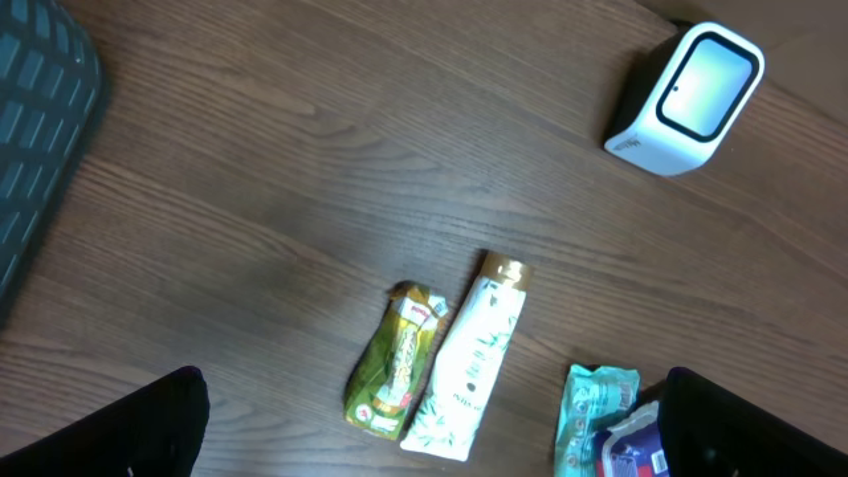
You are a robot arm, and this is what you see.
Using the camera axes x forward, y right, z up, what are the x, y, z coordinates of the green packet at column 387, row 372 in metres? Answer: (0.385, -0.035, -0.119)
